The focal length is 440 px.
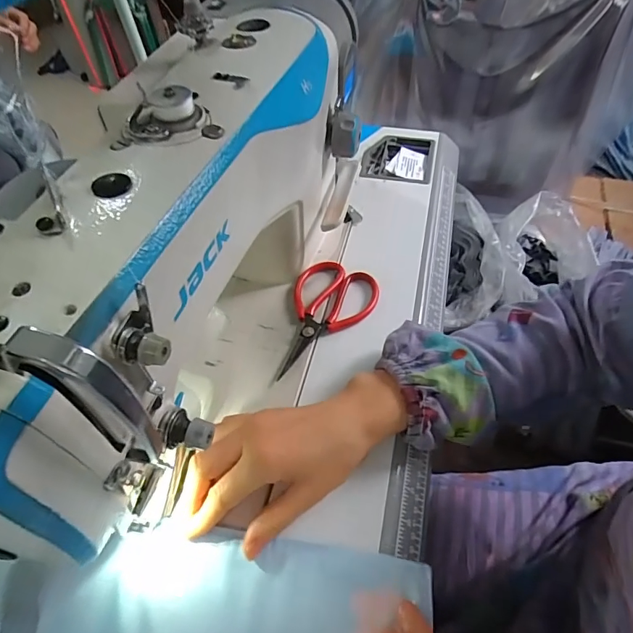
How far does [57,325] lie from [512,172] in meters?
1.076

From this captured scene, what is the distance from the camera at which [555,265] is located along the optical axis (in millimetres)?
857

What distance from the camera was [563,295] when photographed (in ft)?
1.252

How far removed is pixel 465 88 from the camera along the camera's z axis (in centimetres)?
86.7

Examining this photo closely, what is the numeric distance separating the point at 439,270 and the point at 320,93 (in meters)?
0.249

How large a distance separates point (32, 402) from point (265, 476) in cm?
18.3

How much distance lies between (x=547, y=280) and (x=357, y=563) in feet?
2.362

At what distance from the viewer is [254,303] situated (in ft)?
1.586

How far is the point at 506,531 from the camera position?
1.522ft

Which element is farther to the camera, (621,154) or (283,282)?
(621,154)

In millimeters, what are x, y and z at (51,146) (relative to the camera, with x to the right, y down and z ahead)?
(-789, -502, 1325)

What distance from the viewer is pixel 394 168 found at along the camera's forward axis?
0.635 meters

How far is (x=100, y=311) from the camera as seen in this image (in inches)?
7.58

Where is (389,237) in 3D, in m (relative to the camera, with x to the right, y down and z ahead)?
(0.105, -0.114, 0.643)

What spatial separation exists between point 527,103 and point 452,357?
0.804 m

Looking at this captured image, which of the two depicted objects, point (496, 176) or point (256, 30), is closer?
point (256, 30)

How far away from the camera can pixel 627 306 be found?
329 mm

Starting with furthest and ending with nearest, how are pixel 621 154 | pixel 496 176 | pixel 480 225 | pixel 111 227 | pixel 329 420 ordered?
1. pixel 621 154
2. pixel 496 176
3. pixel 480 225
4. pixel 329 420
5. pixel 111 227

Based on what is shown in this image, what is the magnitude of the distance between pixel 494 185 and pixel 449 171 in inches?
18.61

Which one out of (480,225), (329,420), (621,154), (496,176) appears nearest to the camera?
(329,420)

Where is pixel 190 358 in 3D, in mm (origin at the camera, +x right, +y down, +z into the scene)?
(-124, 42, 434)

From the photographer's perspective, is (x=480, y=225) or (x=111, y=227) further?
(x=480, y=225)

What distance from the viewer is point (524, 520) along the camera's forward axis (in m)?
0.467
